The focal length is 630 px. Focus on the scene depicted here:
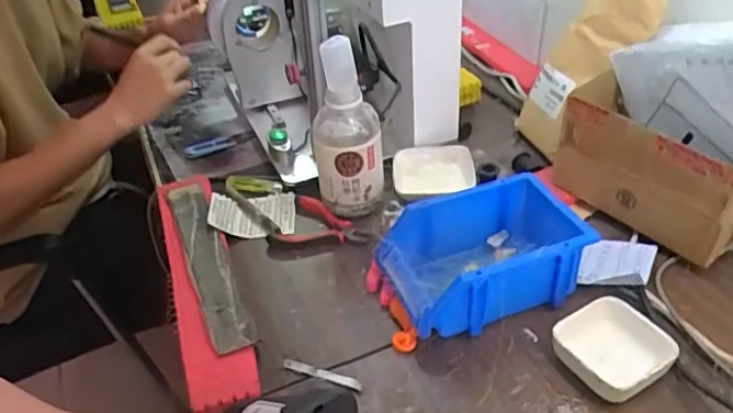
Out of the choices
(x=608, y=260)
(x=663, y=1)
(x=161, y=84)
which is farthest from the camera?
(x=161, y=84)

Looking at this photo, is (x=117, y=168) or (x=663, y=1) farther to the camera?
(x=117, y=168)

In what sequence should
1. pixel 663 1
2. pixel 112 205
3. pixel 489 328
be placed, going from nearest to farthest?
pixel 489 328 < pixel 663 1 < pixel 112 205

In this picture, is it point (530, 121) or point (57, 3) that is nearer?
point (530, 121)

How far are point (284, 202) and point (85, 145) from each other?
31.7cm

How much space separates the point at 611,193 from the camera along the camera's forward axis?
0.697m

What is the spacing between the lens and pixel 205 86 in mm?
1032

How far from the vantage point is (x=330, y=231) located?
0.729 m

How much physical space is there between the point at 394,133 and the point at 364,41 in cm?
13.0

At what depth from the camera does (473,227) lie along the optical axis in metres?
0.679

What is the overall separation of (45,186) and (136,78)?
0.751ft

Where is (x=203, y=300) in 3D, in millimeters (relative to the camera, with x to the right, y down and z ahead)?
(-164, 94, 629)

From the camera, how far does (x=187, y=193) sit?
0.761m

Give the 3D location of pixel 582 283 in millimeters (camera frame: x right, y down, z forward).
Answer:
(220, 79, 639)

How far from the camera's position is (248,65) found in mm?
889

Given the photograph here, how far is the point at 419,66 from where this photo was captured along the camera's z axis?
0.838 metres

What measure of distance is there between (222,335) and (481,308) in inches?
9.73

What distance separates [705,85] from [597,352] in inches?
12.03

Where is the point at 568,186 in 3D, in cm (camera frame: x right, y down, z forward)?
(23.8, -2.4, 73.7)

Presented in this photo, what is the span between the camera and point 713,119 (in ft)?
2.177

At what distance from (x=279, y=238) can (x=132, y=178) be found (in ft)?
1.416

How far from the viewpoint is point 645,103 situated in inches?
28.70
